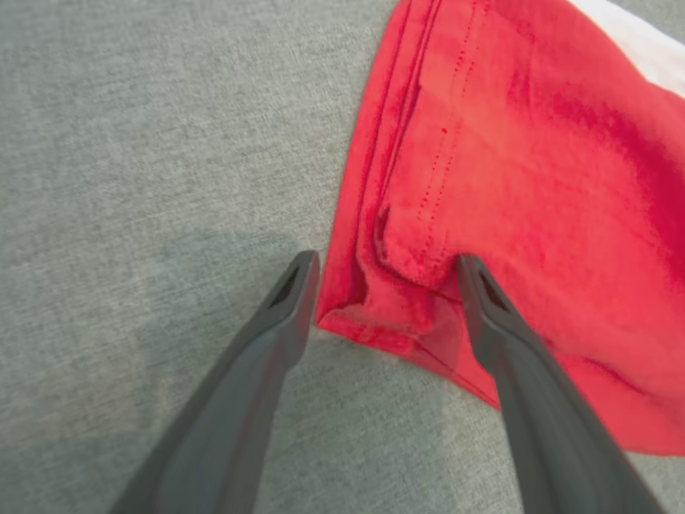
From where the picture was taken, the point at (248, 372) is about 7.1 cm away.
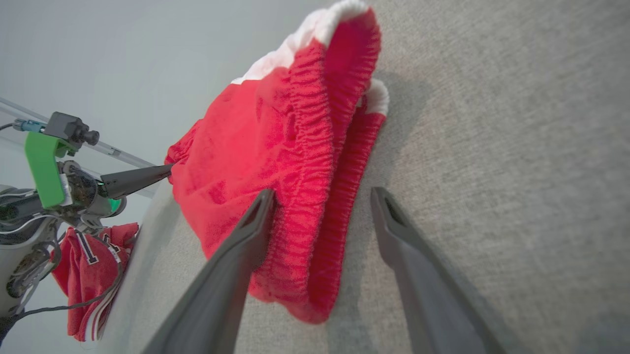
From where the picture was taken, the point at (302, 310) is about 9.0 cm away.
